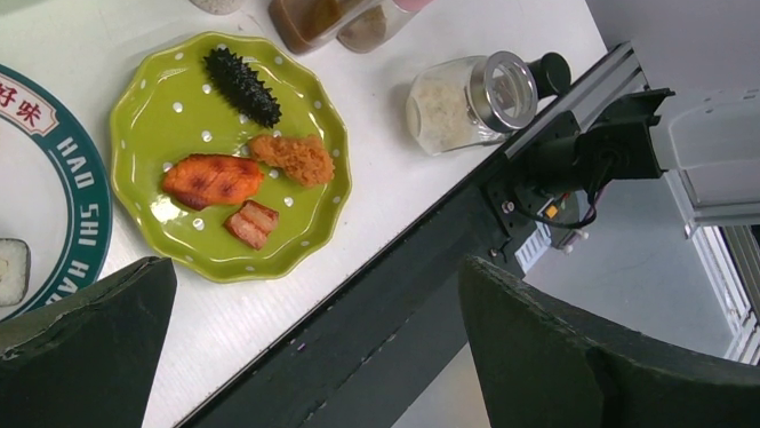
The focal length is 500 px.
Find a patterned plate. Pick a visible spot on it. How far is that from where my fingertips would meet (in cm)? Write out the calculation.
Where the fingertips would meet: pixel (313, 269), depth ≈ 14.9 cm
Patterned plate: pixel (175, 119), depth ≈ 37.5 cm
Forward = object depth - fingertip depth = 37.5 - 14.9 = 22.6 cm
Right of the fingertips ≈ -10.7 cm
Down from the fingertips ≈ -8.5 cm
Total distance = √(forward² + right² + down²) = √(22.6² + (-10.7)² + (-8.5)²) = 26.4 cm
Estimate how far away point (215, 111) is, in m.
0.391
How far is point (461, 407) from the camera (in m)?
0.495
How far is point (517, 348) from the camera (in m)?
0.106
